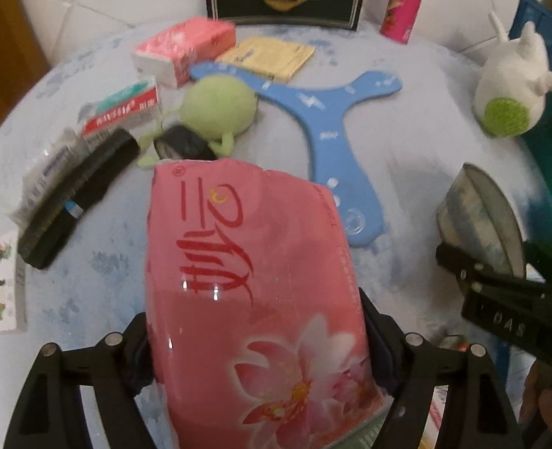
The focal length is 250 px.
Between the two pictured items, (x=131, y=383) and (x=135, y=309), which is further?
(x=135, y=309)

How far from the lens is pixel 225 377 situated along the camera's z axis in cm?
6.4

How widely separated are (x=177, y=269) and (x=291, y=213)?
4.7 centimetres

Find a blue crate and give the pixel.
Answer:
(550, 42)

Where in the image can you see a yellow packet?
(270, 57)

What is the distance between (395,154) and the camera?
0.703 ft

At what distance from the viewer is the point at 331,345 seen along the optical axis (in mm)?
79

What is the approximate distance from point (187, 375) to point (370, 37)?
0.542 meters

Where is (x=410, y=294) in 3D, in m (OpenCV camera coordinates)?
(0.100, 0.052, 0.160)

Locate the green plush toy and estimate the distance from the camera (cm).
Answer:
(218, 110), 17.3 cm

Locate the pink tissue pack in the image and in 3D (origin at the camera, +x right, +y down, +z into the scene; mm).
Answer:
[245, 273], at (-9, 16, 78)

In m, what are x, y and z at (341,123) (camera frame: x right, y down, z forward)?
(0.062, -0.093, 0.211)

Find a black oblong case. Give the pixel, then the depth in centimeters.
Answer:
(76, 196), 15.5 centimeters

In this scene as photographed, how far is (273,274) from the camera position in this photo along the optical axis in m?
0.082

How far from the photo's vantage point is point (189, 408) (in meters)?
0.056

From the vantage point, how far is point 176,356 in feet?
0.201

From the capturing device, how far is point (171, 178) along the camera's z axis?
84 mm

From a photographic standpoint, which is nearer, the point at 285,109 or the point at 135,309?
the point at 135,309

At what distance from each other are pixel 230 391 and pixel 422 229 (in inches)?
7.37

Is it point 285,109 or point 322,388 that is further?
point 285,109

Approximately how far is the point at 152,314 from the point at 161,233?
0.089 ft

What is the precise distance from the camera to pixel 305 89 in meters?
0.239

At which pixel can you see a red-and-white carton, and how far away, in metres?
(125, 111), 0.200 metres
